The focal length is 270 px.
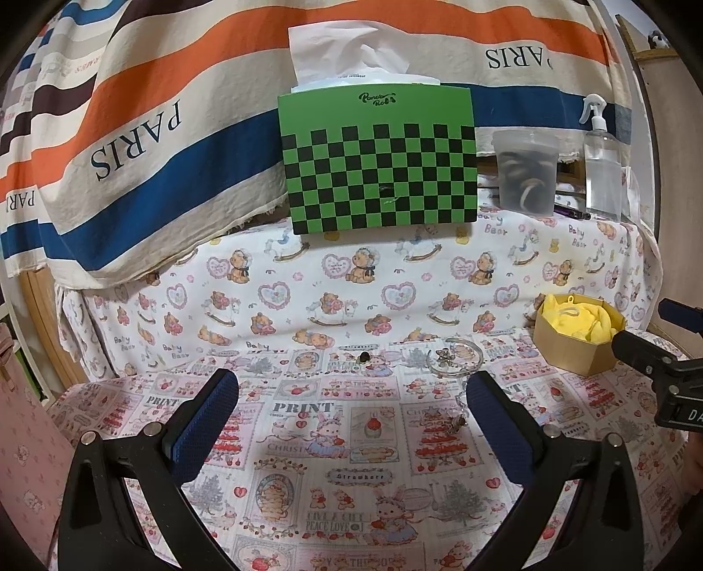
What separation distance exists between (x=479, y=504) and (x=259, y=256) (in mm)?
289

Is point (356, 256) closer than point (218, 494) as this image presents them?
No

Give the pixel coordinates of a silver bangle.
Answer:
[455,361]

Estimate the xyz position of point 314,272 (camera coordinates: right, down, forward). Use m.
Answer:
(-0.035, -0.020, 0.271)

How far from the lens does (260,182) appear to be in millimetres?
272

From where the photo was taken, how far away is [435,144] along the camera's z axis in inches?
7.87

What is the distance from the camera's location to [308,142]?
0.201 m

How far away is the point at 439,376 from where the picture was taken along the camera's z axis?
0.245 m

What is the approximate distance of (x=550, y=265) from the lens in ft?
0.873

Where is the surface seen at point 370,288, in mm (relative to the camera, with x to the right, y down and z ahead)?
(21, -4, 279)

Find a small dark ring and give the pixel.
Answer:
[364, 357]

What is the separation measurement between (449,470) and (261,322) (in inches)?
9.54

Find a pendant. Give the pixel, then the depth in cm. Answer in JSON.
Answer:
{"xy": [459, 420], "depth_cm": 19.0}

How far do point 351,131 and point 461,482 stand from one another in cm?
27.9

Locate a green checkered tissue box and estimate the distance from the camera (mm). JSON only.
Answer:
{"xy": [380, 161], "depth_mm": 208}

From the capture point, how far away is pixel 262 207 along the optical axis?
0.948 ft

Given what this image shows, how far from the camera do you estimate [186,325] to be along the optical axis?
11.77 inches

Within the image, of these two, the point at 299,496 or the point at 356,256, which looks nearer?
the point at 299,496

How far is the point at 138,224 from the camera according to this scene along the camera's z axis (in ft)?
0.738

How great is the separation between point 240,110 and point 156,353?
0.346 m
